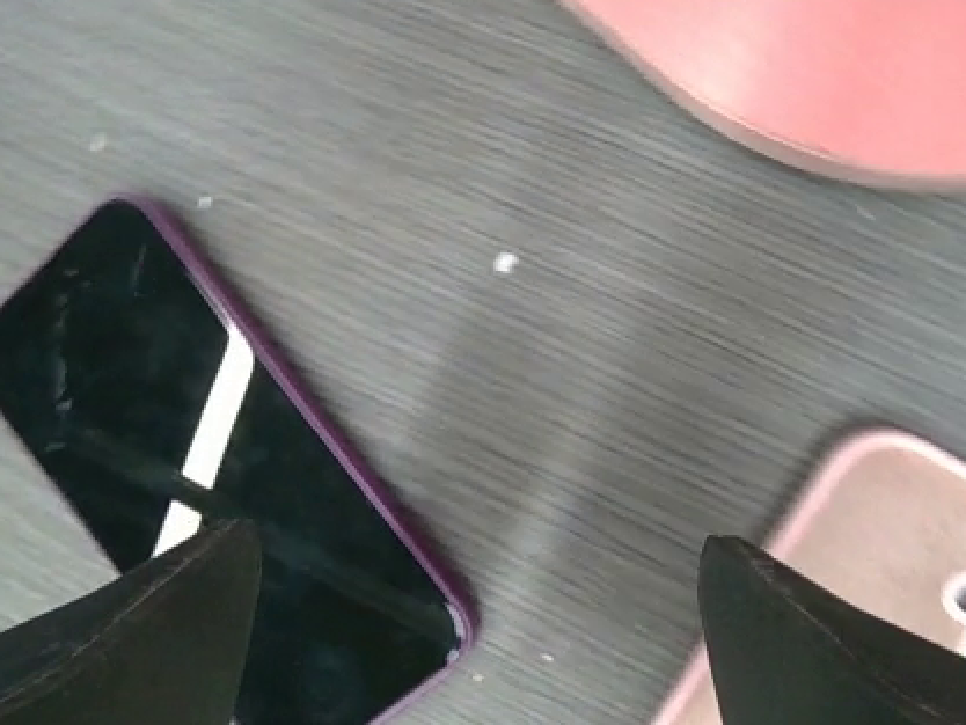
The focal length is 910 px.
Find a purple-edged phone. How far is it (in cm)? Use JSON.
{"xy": [128, 367], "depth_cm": 23.2}
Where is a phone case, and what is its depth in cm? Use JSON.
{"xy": [920, 540], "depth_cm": 20.2}
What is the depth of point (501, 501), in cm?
22.1
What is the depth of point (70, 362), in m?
0.236
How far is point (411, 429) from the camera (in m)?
0.224
